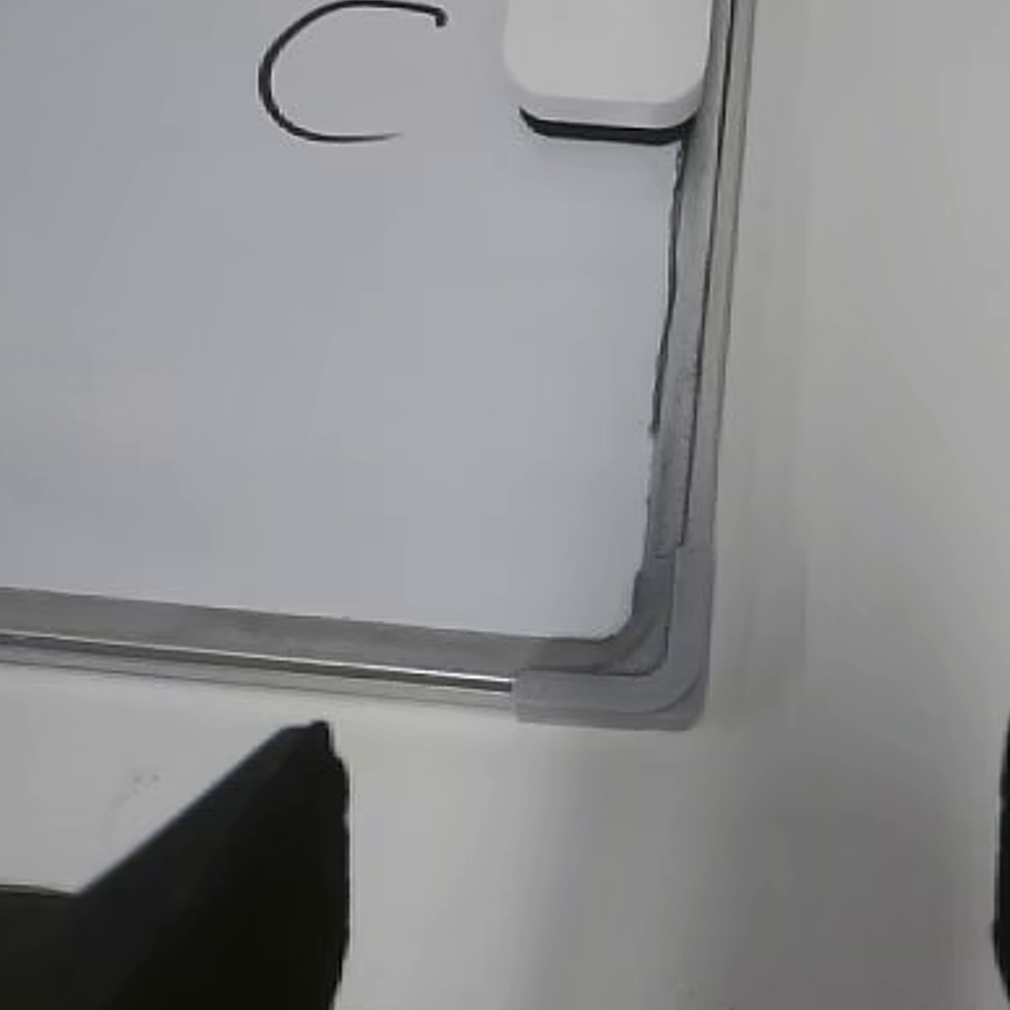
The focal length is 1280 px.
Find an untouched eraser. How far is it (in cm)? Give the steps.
Pixel: (609, 35)
Endpoints: (505, 49), (708, 49)
Size in pixels = 708 - 505 = 203 px
True size ≈ 6.1 cm
Depth = focal length * true size / size in pixels = 1280 * 6.1 / 203 = 38.5 cm
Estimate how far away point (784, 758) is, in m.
0.33
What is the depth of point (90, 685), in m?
0.33
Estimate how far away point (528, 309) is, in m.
0.37
